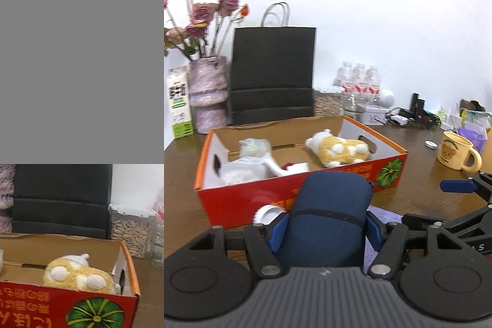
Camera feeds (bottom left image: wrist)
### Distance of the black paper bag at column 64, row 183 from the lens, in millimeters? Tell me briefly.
It's 579 mm away.

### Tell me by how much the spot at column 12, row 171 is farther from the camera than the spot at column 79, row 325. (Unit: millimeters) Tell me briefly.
Depth difference is 397 mm.

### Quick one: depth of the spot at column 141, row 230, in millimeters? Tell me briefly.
Close to 574 mm.

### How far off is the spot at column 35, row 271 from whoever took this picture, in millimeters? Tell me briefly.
The camera is 441 mm from the spot at column 35, row 271.

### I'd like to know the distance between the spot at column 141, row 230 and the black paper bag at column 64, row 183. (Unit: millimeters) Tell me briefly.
They're about 224 mm apart.

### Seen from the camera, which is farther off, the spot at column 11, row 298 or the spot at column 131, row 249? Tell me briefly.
Probably the spot at column 131, row 249.

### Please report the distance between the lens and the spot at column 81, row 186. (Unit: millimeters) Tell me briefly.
That's 571 mm.

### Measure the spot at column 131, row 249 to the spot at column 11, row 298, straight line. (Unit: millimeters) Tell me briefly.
Roughly 416 mm in a straight line.

